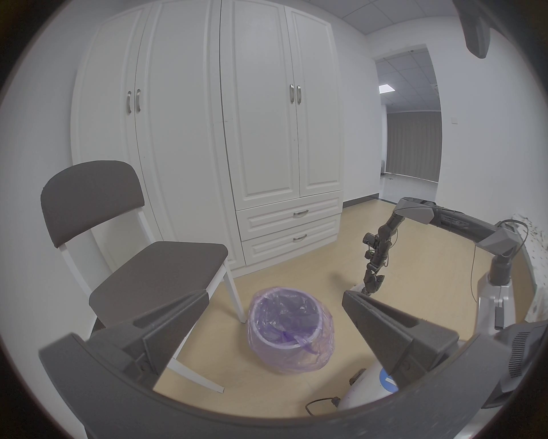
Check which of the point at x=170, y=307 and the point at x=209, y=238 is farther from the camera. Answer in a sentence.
It would be the point at x=209, y=238.
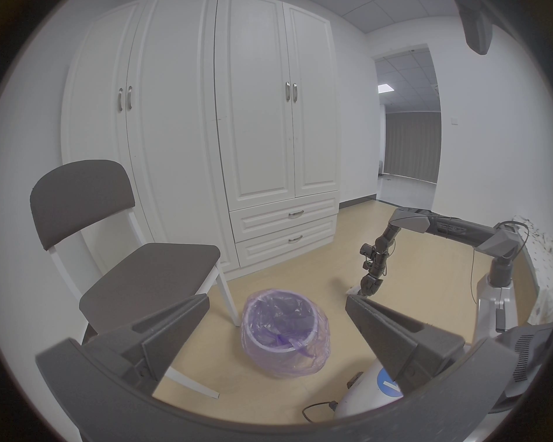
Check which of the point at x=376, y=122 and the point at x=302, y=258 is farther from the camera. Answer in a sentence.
It would be the point at x=376, y=122.
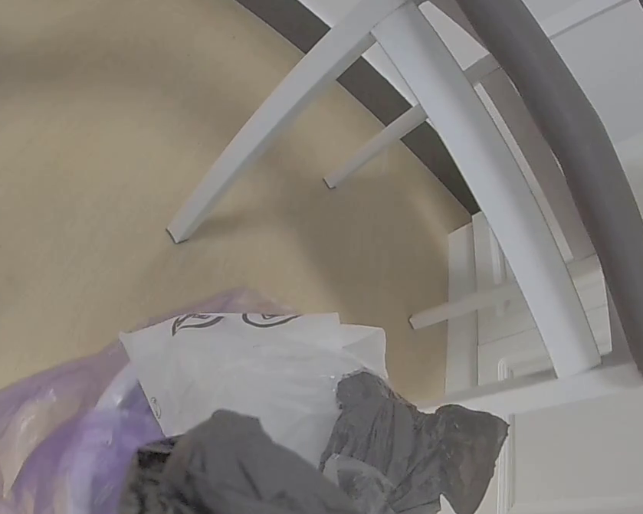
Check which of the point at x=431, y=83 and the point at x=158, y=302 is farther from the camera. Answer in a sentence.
It would be the point at x=158, y=302.
